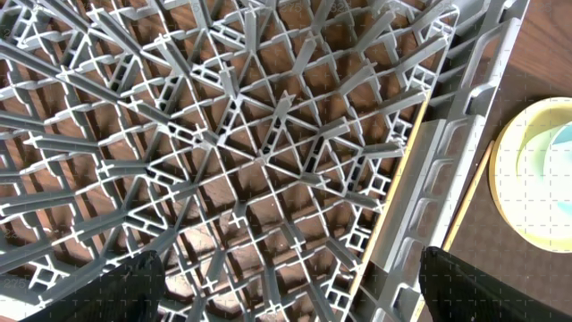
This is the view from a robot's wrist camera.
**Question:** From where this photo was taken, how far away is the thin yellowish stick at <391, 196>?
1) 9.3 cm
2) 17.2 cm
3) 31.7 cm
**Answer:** 3

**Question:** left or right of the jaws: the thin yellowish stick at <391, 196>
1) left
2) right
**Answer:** 2

